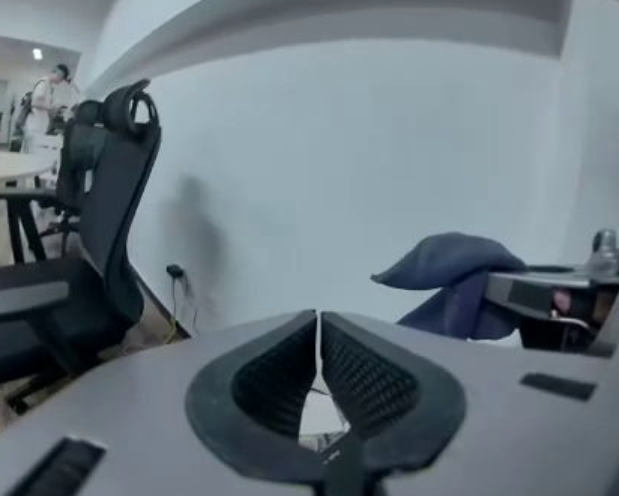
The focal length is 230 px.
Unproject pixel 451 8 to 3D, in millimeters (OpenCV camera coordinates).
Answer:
(324, -520, 276)

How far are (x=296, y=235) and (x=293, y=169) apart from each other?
0.614ft

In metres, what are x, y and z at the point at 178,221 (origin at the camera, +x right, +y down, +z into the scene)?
(-0.619, -0.104, 0.990)

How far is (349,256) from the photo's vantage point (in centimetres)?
57.4

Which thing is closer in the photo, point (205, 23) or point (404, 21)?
point (404, 21)

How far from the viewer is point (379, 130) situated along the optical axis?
457mm

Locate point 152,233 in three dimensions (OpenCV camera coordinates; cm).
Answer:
(-91.2, -5.0, 118.8)

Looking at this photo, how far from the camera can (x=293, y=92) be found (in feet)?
1.799

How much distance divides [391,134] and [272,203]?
388mm

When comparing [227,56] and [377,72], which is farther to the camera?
[227,56]

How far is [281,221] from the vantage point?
0.661 m

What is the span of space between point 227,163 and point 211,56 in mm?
519

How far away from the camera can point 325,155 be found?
1.782 feet

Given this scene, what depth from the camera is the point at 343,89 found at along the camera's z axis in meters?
0.473

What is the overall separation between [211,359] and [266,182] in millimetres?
643

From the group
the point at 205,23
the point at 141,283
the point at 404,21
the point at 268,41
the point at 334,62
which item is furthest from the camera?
the point at 141,283

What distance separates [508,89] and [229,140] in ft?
2.693

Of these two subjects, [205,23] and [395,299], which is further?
[205,23]

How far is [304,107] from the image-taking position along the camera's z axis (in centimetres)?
54.2

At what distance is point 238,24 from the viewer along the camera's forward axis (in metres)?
0.600

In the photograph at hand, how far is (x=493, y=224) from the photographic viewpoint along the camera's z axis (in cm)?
38.1

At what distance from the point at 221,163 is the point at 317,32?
0.546 meters

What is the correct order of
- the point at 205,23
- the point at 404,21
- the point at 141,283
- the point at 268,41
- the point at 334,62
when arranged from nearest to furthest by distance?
the point at 404,21
the point at 334,62
the point at 268,41
the point at 205,23
the point at 141,283
